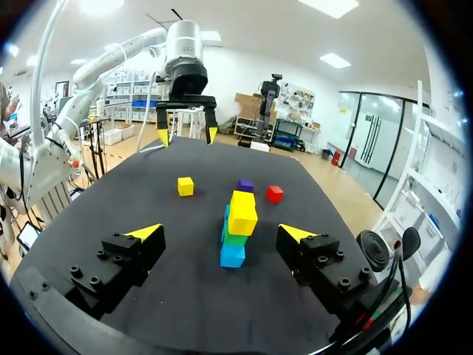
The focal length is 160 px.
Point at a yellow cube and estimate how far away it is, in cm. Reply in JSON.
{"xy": [244, 217], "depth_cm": 18.0}
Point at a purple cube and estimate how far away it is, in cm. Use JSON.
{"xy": [245, 185], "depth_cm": 37.4}
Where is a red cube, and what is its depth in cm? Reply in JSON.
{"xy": [275, 194], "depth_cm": 36.3}
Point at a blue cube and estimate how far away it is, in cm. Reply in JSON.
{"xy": [232, 255], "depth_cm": 19.1}
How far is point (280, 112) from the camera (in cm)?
409.8
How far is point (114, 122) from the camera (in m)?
3.763
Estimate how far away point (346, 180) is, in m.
2.824
